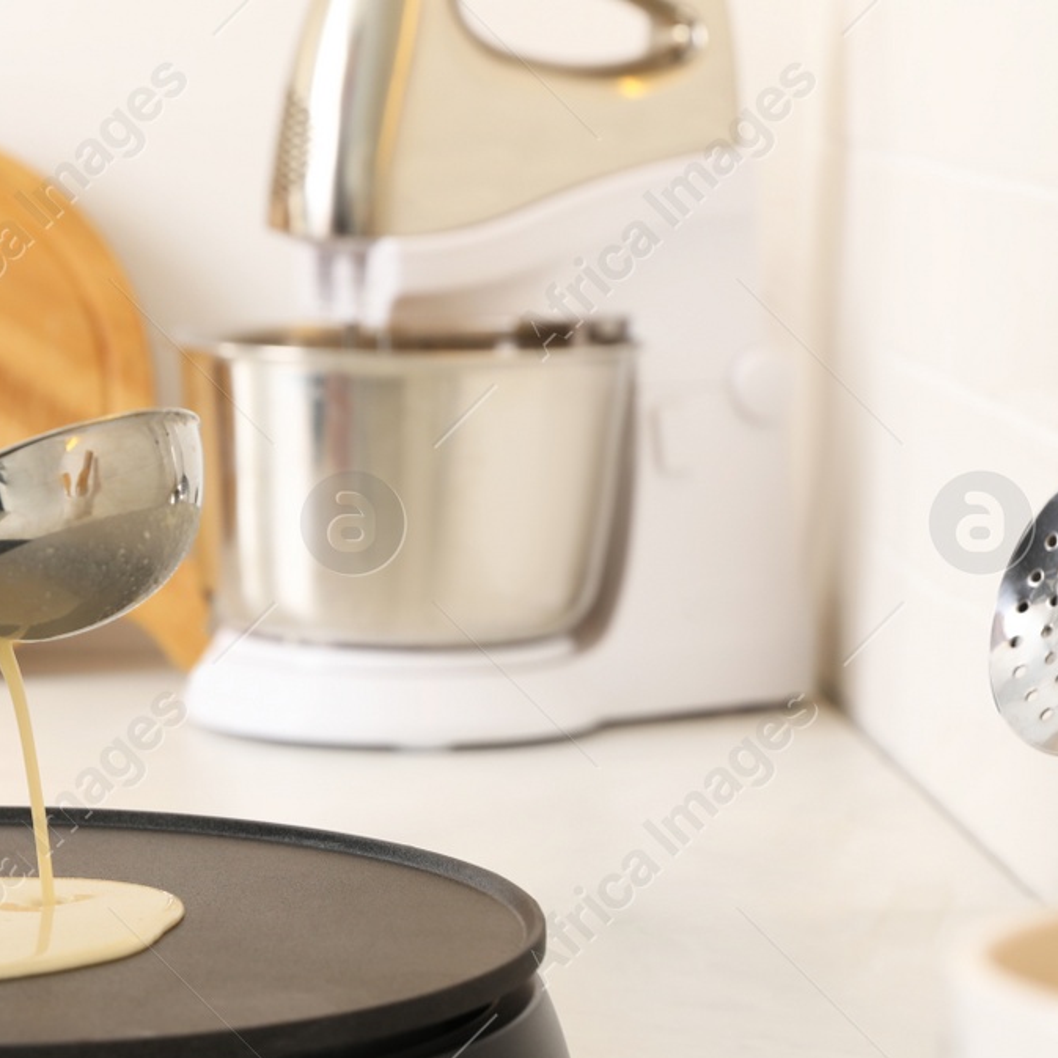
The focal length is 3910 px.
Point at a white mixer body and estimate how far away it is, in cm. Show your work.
Pixel: (681, 483)
Edges: (445, 745), (752, 162)
Size in the image = √((752 − 445)² + (745 − 162)²) = 659 px
Real size ≈ 28.3 cm
Distance = focal length × real size ÷ size in the image = 3910 × 28.3 ÷ 659 = 167.9 cm
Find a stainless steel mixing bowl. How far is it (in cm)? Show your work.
Pixel: (412, 478)
Edges: (206, 489), (629, 473)
Size in the image = √((629 − 206)² + (489 − 473)²) = 423 px
Real size ≈ 17.5 cm
Distance = focal length × real size ÷ size in the image = 3910 × 17.5 ÷ 423 = 161.8 cm
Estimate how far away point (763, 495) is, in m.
1.691
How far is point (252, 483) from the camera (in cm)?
163.9
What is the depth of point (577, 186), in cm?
161.8
